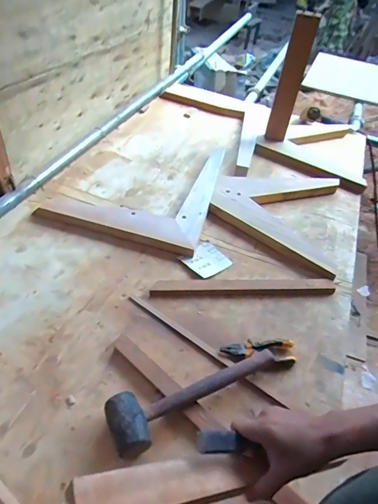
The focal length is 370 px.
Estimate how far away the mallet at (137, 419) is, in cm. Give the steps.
Edge pixels: (117, 452), (267, 349)
True size across the line of sight ≈ 33.9 cm
Apparent size = √((267 - 117)² + (452 - 349)²) = 182 px
Distance from the camera = focal length × true size / apparent size = 370 × 33.9 / 182 = 68.9 cm
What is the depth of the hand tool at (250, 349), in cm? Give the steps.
Edge pixels: (219, 351), (294, 357)
True size across the line of sight ≈ 16.0 cm
Apparent size = √((294 - 219)² + (357 - 351)²) = 75 px
Distance from the camera = focal length × true size / apparent size = 370 × 16.0 / 75 = 78.9 cm
